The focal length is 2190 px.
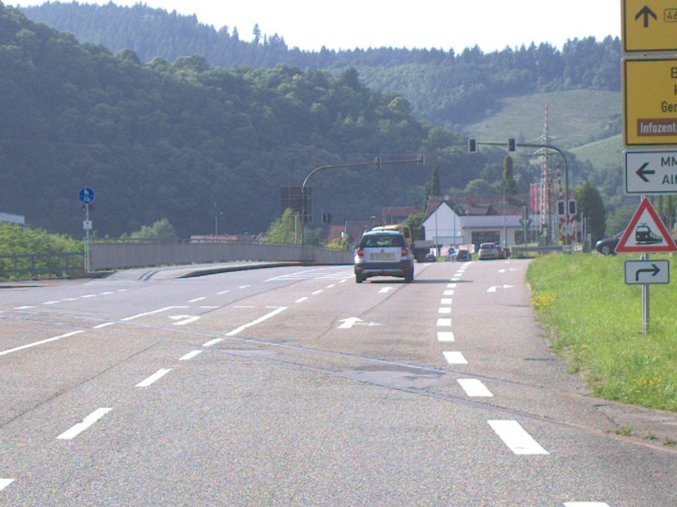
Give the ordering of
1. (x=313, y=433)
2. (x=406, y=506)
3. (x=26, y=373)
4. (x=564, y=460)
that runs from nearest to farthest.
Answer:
(x=406, y=506) < (x=564, y=460) < (x=313, y=433) < (x=26, y=373)

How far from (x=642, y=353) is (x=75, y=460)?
10561mm

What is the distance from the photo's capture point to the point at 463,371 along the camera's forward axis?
23052 millimetres

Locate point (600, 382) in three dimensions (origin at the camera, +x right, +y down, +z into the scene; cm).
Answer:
(262, 129, 2202)

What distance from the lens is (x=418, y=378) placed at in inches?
870

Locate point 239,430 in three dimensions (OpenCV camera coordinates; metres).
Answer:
(-0.74, 1.32, 16.41)

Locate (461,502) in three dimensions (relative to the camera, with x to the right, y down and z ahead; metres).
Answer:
(0.67, 1.36, 12.01)

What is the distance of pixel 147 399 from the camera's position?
18774 mm

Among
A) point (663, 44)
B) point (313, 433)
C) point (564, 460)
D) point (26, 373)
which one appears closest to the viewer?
point (564, 460)

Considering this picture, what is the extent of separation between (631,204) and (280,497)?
57.5 ft

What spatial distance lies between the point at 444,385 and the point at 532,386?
861 mm

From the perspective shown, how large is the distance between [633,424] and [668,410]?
56.4 inches

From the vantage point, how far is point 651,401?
19434 millimetres

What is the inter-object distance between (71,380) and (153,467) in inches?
295

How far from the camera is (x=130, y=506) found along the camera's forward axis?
1164 centimetres

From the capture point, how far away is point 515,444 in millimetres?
15374

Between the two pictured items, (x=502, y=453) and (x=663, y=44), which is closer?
(x=502, y=453)

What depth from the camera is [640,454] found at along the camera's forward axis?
48.6ft

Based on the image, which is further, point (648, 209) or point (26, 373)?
point (648, 209)

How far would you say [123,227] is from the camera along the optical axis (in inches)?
3096

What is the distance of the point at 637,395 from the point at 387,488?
7.97 metres

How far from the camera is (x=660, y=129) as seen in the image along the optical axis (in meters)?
29.0
